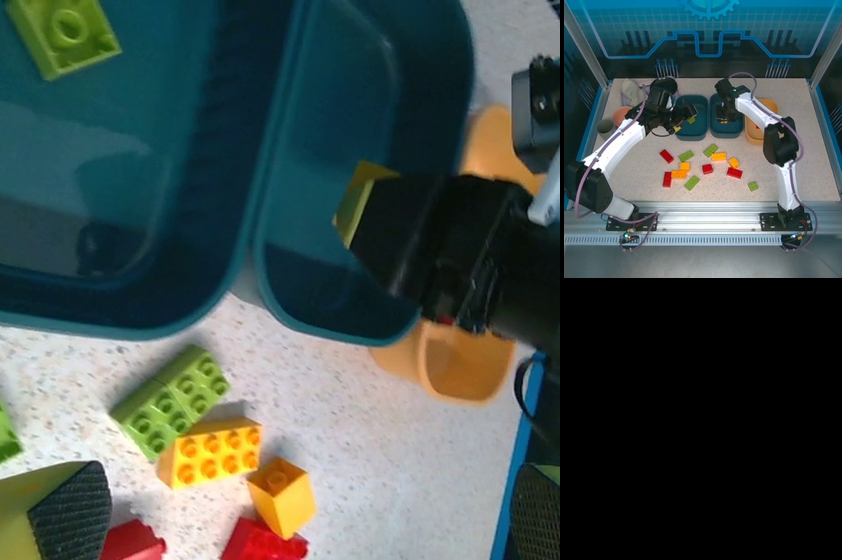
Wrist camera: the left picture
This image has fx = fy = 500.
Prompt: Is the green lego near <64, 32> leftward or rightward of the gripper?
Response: The green lego near <64, 32>? left.

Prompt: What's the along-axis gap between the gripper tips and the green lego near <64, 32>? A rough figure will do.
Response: 7 in in the pointing direction.

